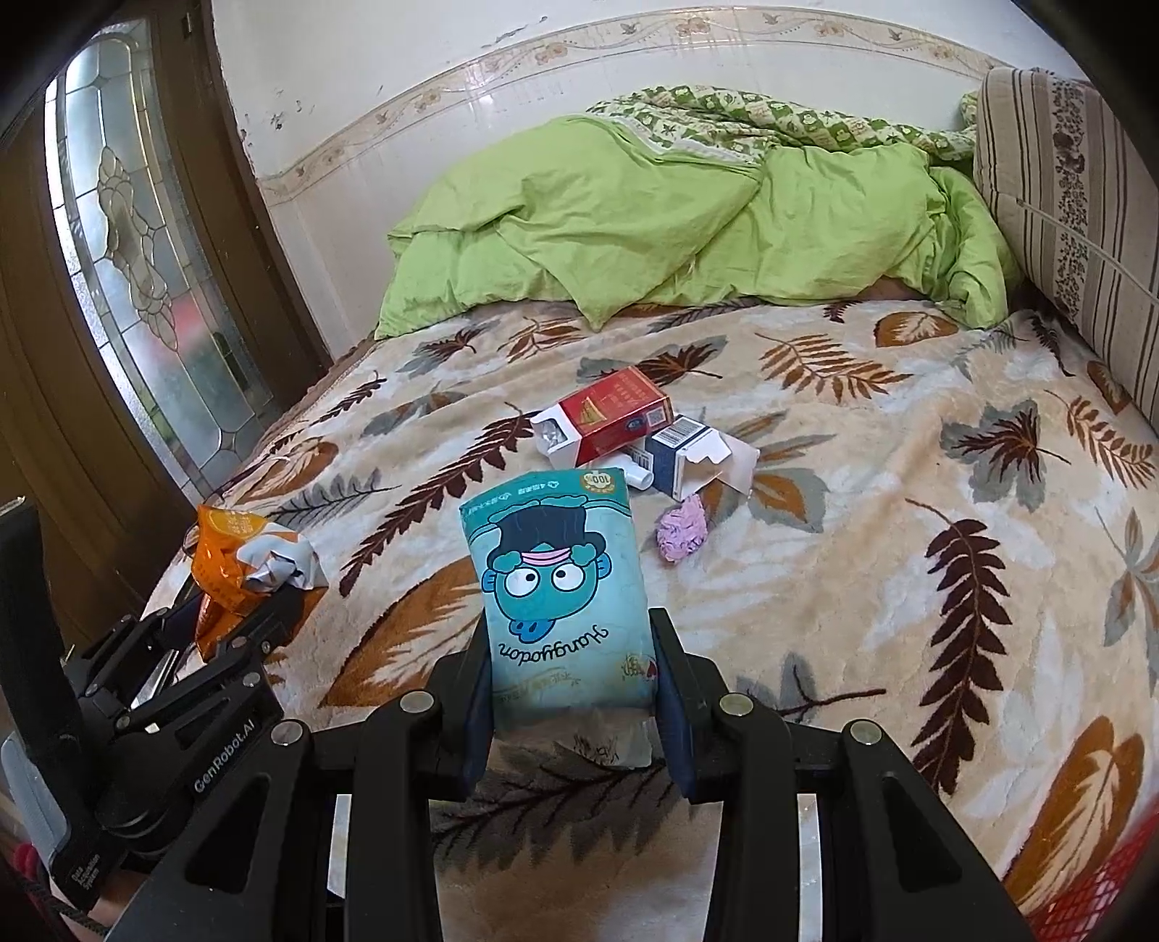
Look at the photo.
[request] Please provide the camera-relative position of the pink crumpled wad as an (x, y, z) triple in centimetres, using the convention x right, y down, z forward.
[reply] (6.2, 1.8, 24.0)
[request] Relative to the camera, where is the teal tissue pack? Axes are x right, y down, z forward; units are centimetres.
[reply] (-0.3, 2.1, 10.4)
